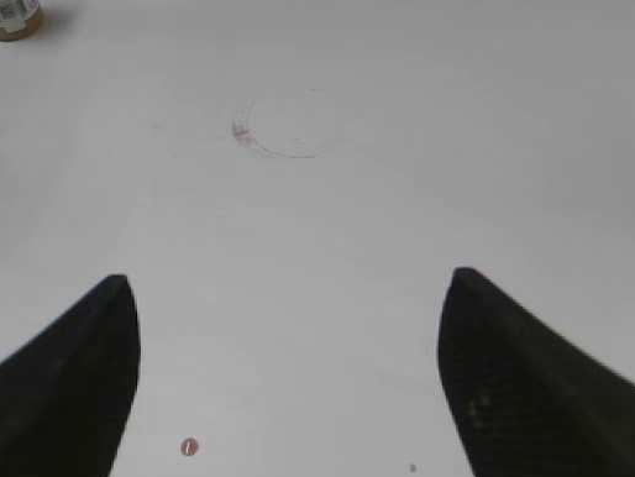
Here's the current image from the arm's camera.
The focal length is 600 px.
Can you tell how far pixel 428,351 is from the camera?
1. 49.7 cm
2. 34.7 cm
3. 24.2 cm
2.
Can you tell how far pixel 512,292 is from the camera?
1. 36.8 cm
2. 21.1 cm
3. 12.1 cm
1.
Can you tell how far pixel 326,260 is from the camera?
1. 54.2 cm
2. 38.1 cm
2.
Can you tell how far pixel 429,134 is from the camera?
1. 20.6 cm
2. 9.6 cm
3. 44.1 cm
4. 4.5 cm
3.
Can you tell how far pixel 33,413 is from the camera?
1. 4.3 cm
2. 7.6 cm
2.
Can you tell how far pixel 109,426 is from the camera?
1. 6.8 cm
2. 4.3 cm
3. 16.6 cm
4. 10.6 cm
4.
